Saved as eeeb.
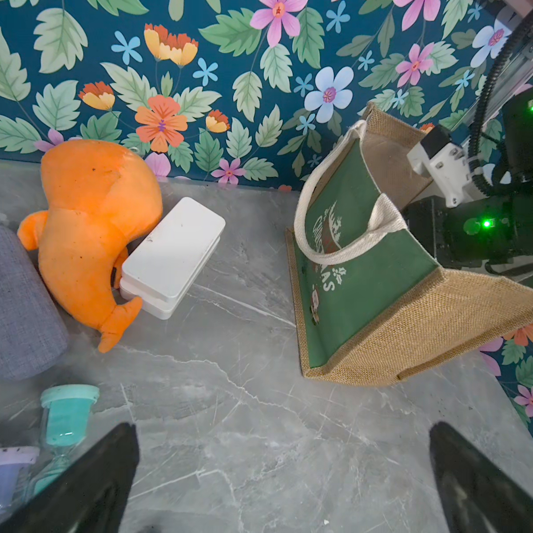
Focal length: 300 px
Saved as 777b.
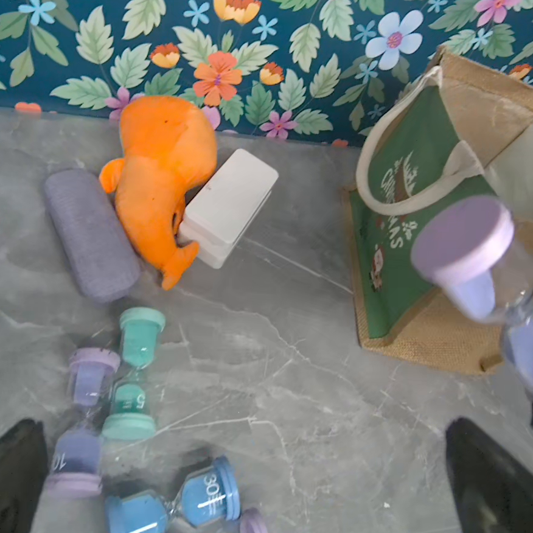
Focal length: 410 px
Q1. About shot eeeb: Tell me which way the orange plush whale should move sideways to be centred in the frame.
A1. Right

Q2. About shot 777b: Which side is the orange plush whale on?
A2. Left

